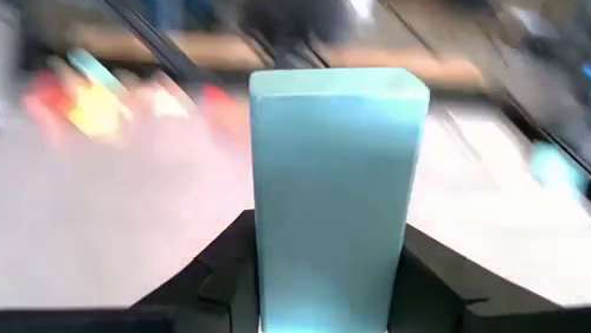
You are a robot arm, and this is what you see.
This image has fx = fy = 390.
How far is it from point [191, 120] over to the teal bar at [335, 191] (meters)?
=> about 0.455m
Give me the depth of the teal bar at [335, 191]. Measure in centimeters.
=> about 7.4cm
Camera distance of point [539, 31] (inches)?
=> about 126.5in
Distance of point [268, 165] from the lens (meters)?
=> about 0.071m
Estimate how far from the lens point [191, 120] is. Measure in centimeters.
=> about 50.0cm
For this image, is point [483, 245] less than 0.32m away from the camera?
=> no
